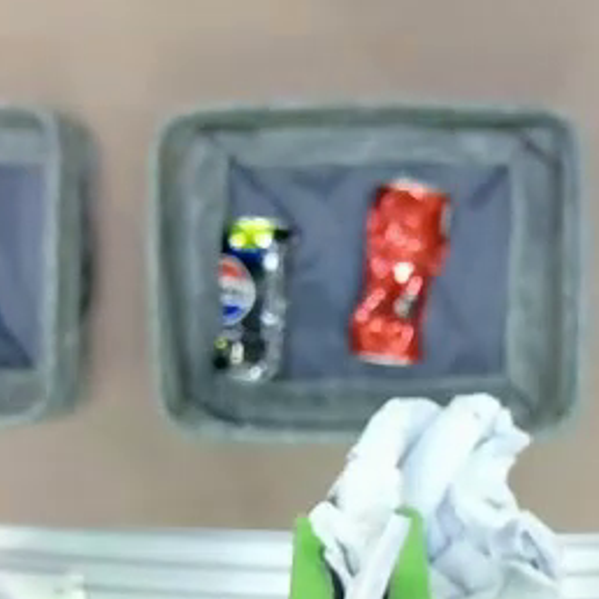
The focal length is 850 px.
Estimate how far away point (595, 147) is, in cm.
60.8
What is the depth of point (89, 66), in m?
0.614
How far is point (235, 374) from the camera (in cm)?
58.2
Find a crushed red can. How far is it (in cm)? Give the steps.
Pixel: (407, 221)
Opposite edges: (387, 362), (415, 181)
Span in the image = sqrt((415 - 387)^2 + (362 - 181)^2) = 183 px
Physical span: about 12.5 cm
Distance = focal length * physical span / span in the image = 850 * 12.5 / 183 = 58.1 cm
